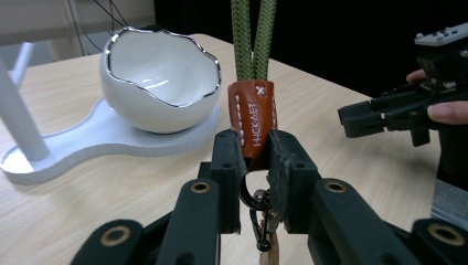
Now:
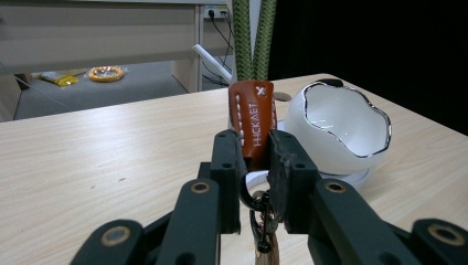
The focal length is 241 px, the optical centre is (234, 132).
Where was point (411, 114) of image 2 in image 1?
[275, 63]
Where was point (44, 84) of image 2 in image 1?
out of view
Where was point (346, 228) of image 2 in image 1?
on the gripper
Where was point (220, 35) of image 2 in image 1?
[98, 7]
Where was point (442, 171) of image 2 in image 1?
[291, 110]
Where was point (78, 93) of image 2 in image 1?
out of view
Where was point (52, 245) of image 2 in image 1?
out of view
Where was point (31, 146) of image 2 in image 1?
out of view
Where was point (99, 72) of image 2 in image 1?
out of view
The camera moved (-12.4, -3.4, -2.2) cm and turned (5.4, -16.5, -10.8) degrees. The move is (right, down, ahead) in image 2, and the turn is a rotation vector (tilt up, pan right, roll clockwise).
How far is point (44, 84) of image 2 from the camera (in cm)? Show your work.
In image 1: out of view, so can't triangulate
Depth by eye ~ 186.1 cm
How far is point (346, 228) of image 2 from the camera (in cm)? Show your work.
In image 1: it moves with the camera, so can't triangulate
Depth by eye ~ 5.4 cm
